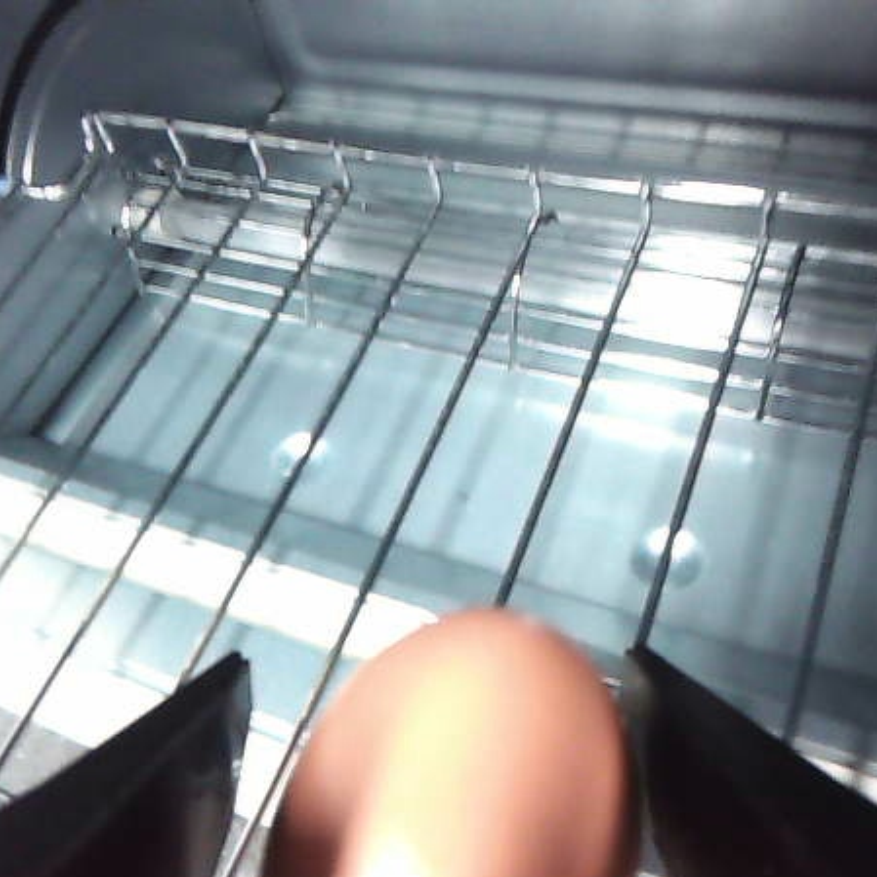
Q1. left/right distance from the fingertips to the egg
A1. Right by 0.1 cm.

